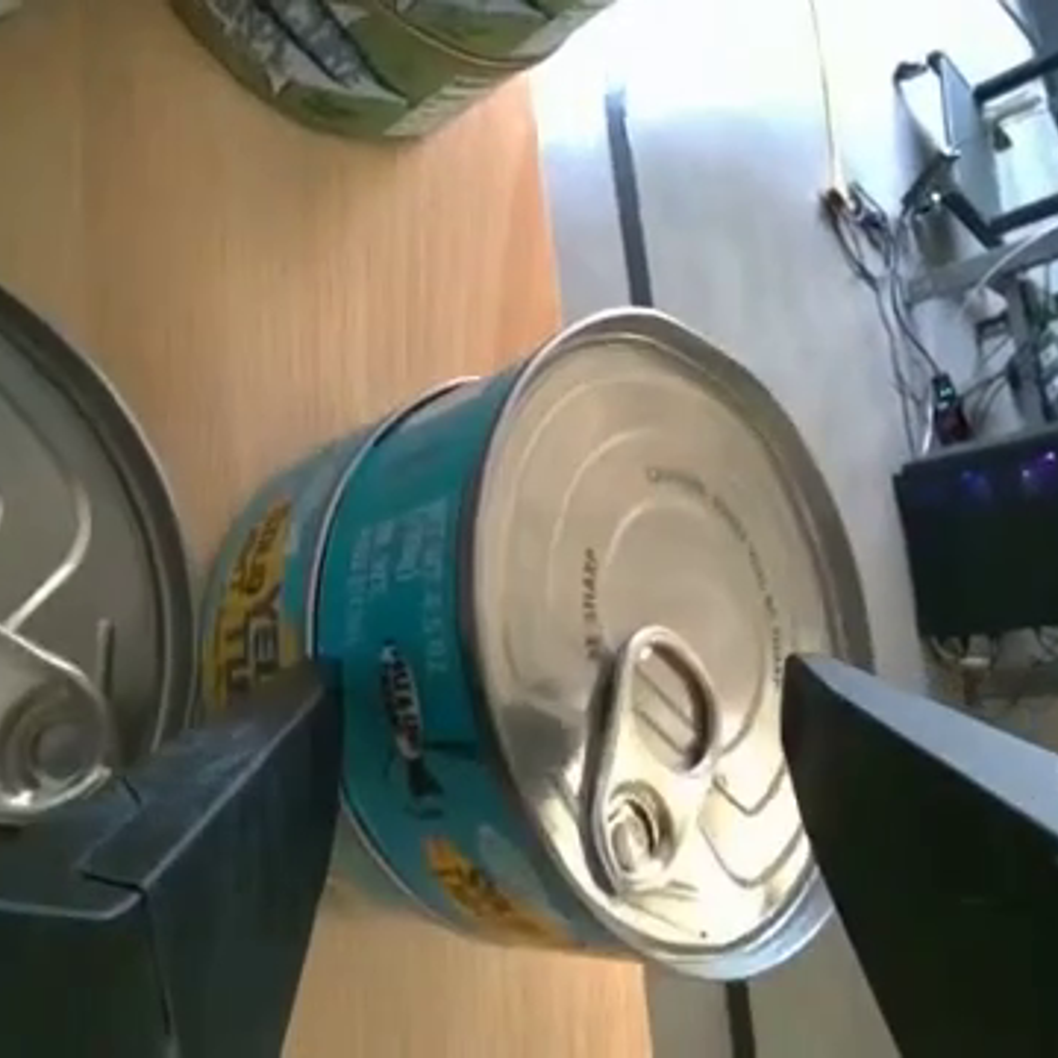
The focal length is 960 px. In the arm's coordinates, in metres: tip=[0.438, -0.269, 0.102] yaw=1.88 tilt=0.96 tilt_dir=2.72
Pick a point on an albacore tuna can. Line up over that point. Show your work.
Albacore tuna can: pixel (589, 556)
Spot straight below the gripper: (578, 694)
Gap right in the image: about 0.000 m
Gap up in the image: about 0.016 m
Image right, in the arm's axes = (cos(yaw), sin(yaw)) = (cos(1.88), sin(1.88)) = (-0.304, 0.953)
Image up, in the arm's axes = (-sin(yaw), cos(yaw)) = (-0.953, -0.304)
Move = gap right * image right + gap up * image up = 0.000 * (-0.304, 0.953) + 0.016 * (-0.953, -0.304) = (-0.015, -0.005) m
Target = tip + move = (0.438, -0.269) + (-0.015, -0.005) = (0.423, -0.274) m
Distance to move = sqrt((-0.015)^2 + (-0.005)^2) = 0.016 m
Lined up to begin with (within 0.02 m)? 0.016 < 0.02, so yes
